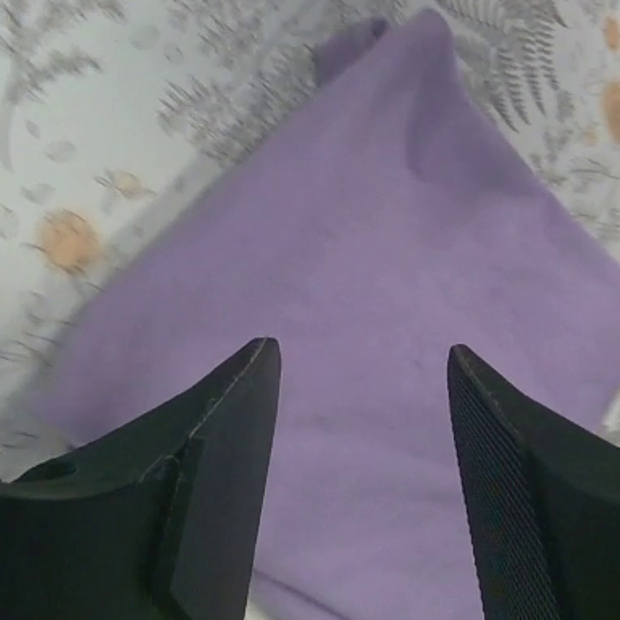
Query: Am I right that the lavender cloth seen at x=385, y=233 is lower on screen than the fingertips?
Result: No.
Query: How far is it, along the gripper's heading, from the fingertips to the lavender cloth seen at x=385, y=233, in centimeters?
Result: Roughly 10.4 cm ahead of the tips.
